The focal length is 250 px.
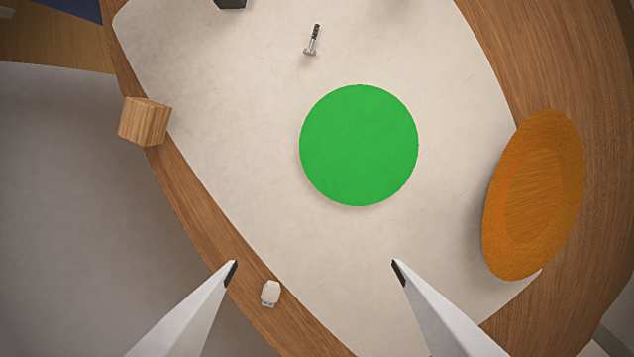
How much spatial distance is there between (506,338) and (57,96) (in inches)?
39.43

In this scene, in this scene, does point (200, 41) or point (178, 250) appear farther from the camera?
point (178, 250)

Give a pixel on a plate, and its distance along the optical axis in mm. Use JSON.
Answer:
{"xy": [533, 195], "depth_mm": 199}

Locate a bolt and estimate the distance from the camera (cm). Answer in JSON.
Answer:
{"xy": [312, 42], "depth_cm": 16.1}

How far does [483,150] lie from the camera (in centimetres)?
19.0

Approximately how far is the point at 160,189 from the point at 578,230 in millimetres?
962

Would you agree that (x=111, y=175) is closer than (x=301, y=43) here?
No

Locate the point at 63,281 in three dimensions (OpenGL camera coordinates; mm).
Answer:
(-434, -176, -246)

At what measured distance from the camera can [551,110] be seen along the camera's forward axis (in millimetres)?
164

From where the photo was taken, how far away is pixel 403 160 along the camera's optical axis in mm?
185

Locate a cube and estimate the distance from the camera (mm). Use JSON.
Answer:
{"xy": [144, 121], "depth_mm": 146}

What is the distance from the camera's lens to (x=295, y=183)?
19.1cm

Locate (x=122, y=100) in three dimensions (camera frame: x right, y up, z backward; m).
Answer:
(-0.599, 0.239, -0.585)

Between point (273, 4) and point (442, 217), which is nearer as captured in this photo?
point (273, 4)

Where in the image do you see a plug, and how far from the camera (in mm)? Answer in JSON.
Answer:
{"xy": [270, 294], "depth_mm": 199}

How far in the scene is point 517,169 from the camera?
191 millimetres

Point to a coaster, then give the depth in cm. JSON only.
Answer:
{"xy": [359, 145], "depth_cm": 18.2}

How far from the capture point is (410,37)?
0.548 ft

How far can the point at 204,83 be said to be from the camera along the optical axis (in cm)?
17.1

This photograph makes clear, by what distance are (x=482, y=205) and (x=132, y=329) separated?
0.61m

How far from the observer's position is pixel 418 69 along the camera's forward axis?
6.83 inches

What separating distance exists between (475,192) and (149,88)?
0.988 feet
